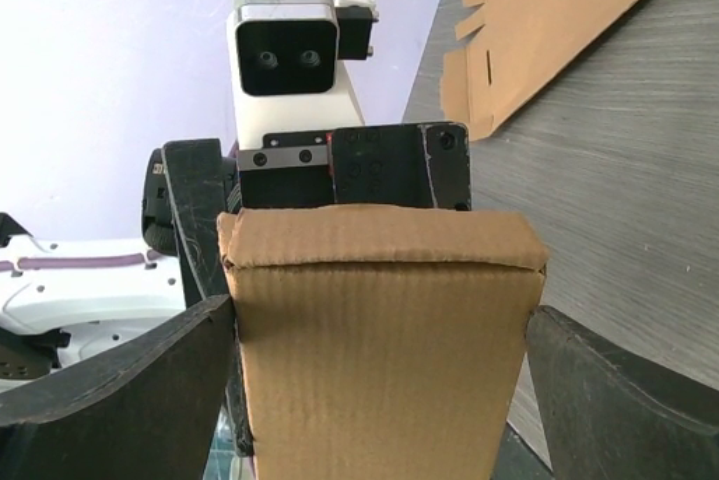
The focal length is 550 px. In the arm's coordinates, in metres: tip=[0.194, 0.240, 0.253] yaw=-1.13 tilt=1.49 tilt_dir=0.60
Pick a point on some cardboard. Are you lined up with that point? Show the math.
Cardboard: pixel (382, 314)
Spot straight below the gripper: (379, 310)
Offset right in the picture ≈ 0.006 m
Offset up in the picture ≈ -0.004 m
Picture right, in the arm's axes = (cos(yaw), sin(yaw)) = (cos(-1.13), sin(-1.13)) = (0.427, -0.904)
Picture up, in the arm's axes = (-sin(yaw), cos(yaw)) = (0.904, 0.427)
Move = offset right × picture right + offset up × picture up = 0.006 × (0.427, -0.904) + (-0.004) × (0.904, 0.427) = (-0.001, -0.007) m
Target = tip + move = (0.194, 0.240) + (-0.001, -0.007) = (0.193, 0.233) m
Length of the move = √((-0.001)² + (-0.007)²) = 0.007 m
Lined up (within 0.02 m)? 0.007 < 0.02, so yes
